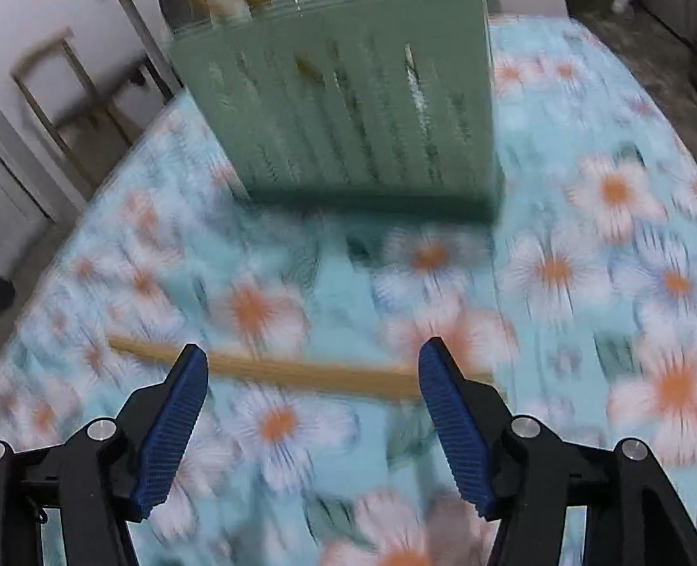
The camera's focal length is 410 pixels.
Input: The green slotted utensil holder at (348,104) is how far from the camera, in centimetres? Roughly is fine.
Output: 20
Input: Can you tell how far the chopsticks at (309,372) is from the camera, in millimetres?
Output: 192
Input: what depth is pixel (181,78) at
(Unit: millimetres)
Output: 210
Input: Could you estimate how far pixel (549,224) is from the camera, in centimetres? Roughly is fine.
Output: 21
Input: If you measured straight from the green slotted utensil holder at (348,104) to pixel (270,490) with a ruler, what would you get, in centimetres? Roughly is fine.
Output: 19
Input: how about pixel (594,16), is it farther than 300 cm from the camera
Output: No
